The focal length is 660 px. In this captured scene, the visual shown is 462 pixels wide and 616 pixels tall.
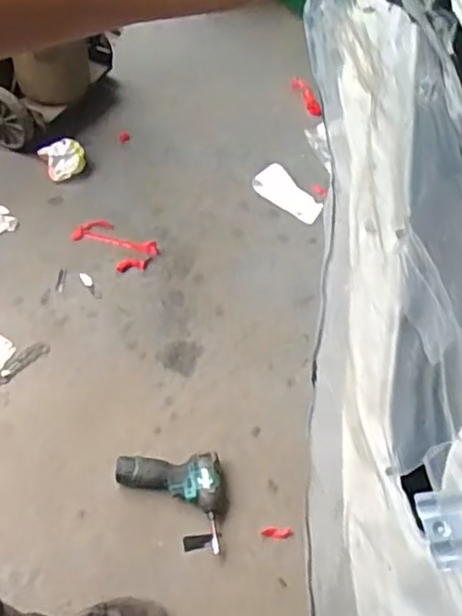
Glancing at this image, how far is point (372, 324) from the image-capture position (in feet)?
1.786

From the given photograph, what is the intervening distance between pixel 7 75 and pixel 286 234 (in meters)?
0.901

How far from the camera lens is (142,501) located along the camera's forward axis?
1338 mm

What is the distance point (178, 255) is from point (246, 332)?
28.7 centimetres

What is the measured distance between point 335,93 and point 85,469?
1053 mm

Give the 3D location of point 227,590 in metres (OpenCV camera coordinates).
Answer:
(-0.009, 0.514, 1.263)

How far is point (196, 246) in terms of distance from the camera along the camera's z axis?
5.590 feet

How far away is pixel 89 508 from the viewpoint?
1.327m

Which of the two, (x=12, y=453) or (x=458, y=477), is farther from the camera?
(x=12, y=453)

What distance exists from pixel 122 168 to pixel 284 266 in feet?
1.906

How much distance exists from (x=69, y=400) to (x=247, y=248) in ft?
1.966

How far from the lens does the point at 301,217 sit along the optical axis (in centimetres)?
178.0

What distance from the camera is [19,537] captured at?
1280mm

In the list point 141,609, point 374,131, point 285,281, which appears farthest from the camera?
point 285,281

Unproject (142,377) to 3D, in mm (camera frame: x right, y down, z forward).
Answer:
(-203, 156, 1500)

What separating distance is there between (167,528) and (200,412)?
25.4cm

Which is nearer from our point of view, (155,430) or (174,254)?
(155,430)

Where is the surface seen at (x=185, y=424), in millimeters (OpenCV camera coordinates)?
(-101, 249, 1450)

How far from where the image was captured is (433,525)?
506 mm

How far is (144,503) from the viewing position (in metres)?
1.340

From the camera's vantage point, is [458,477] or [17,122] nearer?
[458,477]

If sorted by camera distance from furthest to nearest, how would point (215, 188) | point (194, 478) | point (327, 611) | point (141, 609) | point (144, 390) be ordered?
1. point (215, 188)
2. point (144, 390)
3. point (194, 478)
4. point (141, 609)
5. point (327, 611)

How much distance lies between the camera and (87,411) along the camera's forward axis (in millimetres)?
1439
